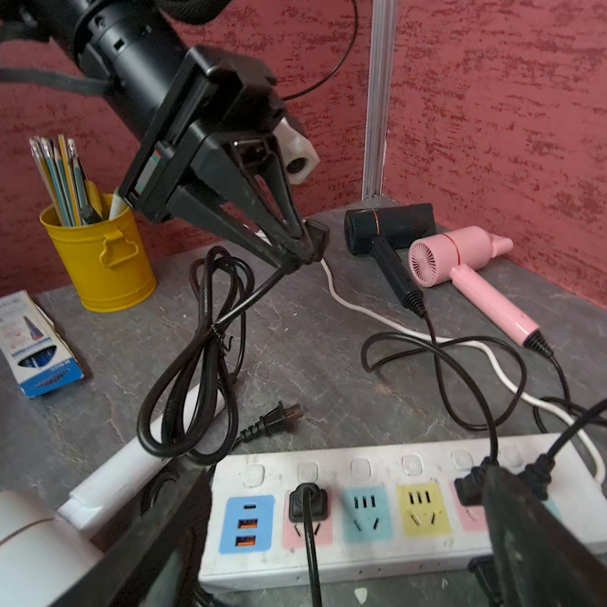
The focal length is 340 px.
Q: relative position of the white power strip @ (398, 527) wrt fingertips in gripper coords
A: Right 3.5 cm, down 15.5 cm, forward 8.5 cm
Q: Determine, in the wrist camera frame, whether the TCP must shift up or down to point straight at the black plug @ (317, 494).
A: Down
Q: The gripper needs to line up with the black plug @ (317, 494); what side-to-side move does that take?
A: Left 2.1 cm
